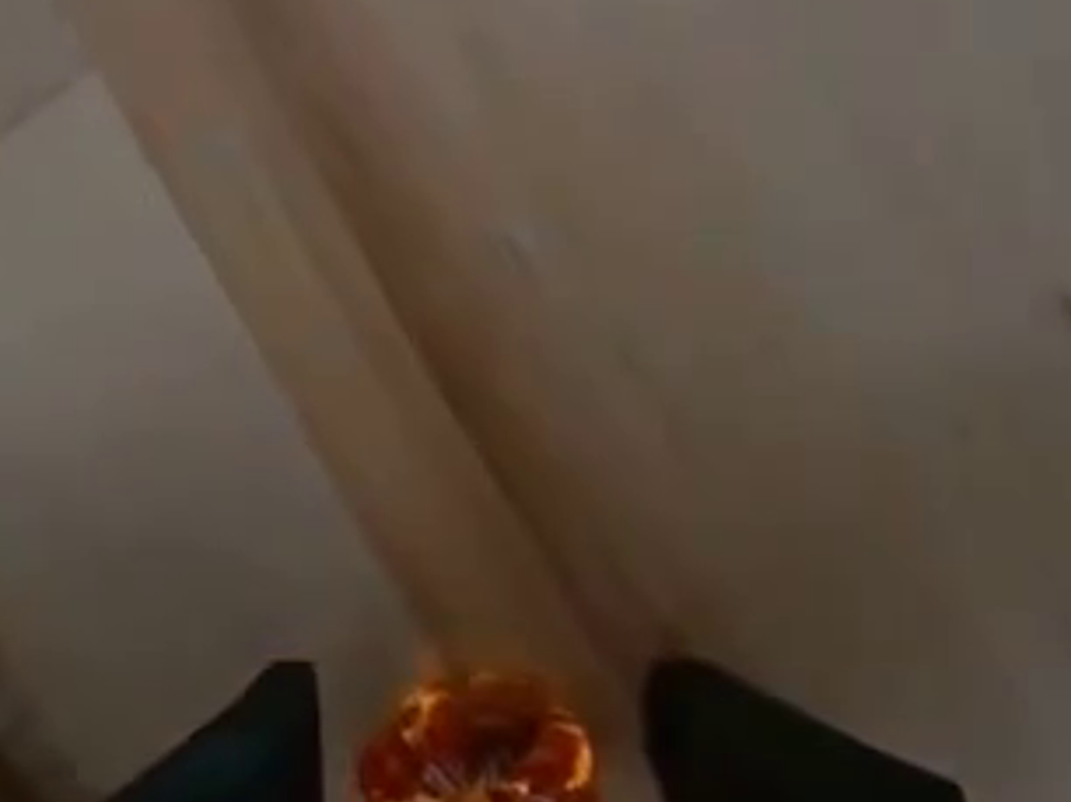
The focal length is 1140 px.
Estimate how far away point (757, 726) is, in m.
0.091
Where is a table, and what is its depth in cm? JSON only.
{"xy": [974, 306], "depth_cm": 9.2}
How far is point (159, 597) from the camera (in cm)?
11.3
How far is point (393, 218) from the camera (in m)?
0.098
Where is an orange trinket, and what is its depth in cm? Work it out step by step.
Location: (477, 786)
Edges: (358, 786), (596, 786)
Size in pixels = 596 - 358 = 238 px
Physical size ≈ 2.2 cm
Depth = focal length * physical size / size in pixels = 1140 * 2.2 / 238 = 10.5 cm
